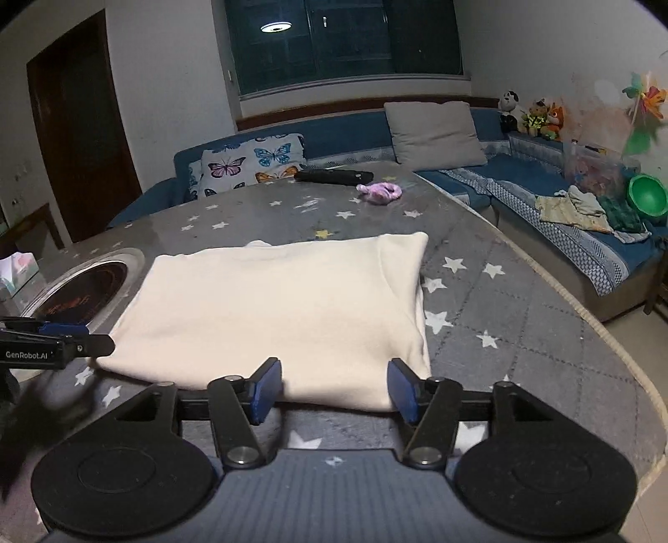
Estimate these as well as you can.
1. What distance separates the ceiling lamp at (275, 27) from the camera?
around 1868 millimetres
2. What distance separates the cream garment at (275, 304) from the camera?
around 212 millimetres
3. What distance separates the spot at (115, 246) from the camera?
around 487 millimetres
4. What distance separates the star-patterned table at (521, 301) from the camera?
around 216 millimetres
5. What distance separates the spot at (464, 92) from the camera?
around 2233 millimetres
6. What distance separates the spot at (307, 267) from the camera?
around 241 millimetres
